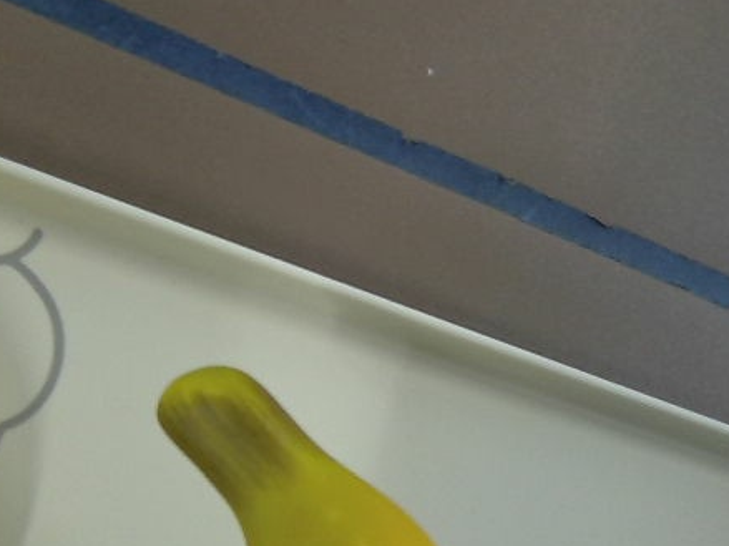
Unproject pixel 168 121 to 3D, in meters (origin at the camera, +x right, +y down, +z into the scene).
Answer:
(-0.049, -0.038, 0.192)

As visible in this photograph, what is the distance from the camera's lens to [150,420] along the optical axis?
0.184 meters

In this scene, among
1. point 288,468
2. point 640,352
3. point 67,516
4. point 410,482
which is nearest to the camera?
point 288,468

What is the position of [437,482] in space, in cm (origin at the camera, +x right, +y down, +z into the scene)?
(2.0, 5.7, 20.8)

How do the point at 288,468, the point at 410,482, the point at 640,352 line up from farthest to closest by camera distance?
the point at 640,352 → the point at 410,482 → the point at 288,468

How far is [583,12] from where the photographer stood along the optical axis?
0.232m

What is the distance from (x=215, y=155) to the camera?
19.5 cm

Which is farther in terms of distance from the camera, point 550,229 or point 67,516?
point 550,229

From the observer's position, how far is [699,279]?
241 mm

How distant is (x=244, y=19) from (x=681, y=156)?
5.37 inches

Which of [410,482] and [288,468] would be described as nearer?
[288,468]

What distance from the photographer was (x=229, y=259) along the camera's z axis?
188mm

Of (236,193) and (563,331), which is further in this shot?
(563,331)

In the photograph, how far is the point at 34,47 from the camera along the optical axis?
182 millimetres

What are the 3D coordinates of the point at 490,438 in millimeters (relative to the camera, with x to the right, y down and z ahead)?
(35, 46, 214)

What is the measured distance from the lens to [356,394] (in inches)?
7.95

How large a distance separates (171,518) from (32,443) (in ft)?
0.124

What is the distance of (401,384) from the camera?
206mm

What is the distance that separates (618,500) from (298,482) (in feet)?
0.441

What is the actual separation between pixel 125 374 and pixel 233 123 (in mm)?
68

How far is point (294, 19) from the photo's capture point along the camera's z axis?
0.668 ft

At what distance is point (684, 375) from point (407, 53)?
4.98 inches

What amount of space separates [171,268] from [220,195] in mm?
23
